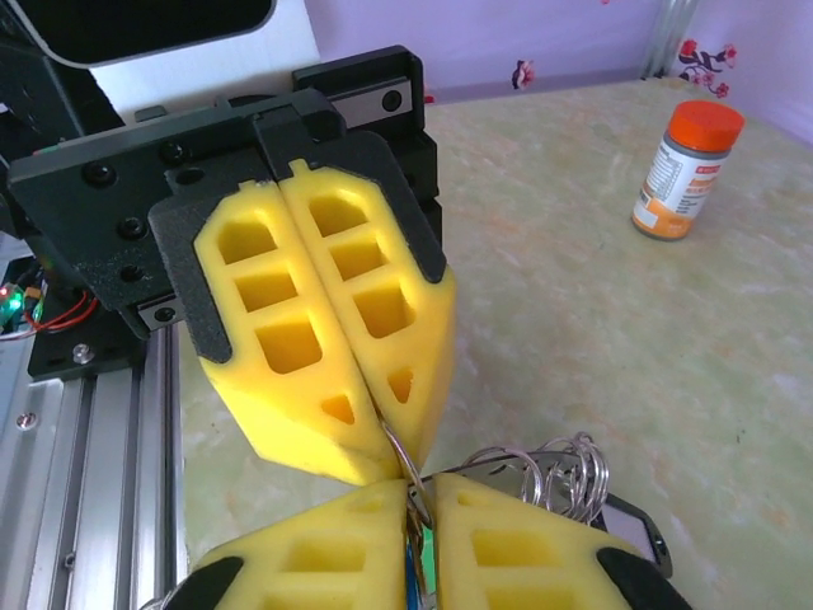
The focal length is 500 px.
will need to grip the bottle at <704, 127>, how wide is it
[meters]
0.051 meters.
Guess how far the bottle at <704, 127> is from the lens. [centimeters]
37.4 centimeters.
